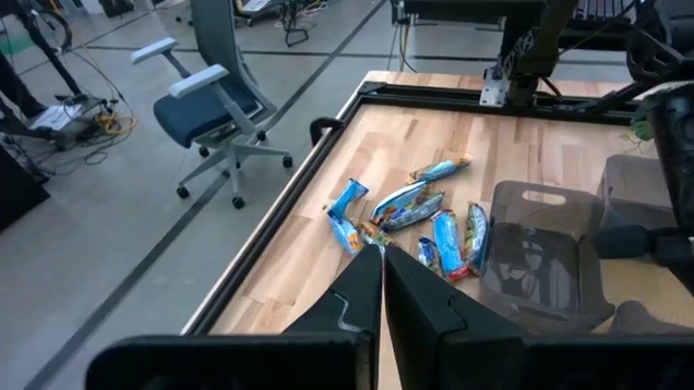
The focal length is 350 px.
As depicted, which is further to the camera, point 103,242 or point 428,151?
point 103,242

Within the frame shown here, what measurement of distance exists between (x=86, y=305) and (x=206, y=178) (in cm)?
84.1

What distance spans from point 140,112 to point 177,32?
142.8 centimetres

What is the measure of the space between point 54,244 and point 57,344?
2.189 ft

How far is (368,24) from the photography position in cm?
298.1

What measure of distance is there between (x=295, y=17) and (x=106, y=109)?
1771mm

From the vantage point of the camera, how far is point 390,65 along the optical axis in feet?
8.111

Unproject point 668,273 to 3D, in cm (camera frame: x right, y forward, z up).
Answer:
(38.5, 41.6, -9.5)

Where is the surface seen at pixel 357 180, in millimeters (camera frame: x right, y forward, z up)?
(18, 618, 26)

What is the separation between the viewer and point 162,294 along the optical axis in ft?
5.124

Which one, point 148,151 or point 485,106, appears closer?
point 485,106

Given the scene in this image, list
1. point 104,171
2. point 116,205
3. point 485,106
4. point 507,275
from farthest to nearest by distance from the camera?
1. point 104,171
2. point 116,205
3. point 485,106
4. point 507,275

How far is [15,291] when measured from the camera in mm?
1734

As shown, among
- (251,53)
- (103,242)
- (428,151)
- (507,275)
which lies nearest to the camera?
(507,275)

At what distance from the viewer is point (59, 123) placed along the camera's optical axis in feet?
8.462

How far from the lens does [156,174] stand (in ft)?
7.051

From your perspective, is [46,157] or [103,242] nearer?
[103,242]

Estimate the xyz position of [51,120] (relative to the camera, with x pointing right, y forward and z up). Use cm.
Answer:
(-220.0, 262.6, 55.8)

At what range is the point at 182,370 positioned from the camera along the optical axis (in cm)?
3.6

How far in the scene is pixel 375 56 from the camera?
2.598m

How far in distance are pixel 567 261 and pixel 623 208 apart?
0.092 metres

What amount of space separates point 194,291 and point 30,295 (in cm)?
88.7

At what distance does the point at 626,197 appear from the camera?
42.7 centimetres
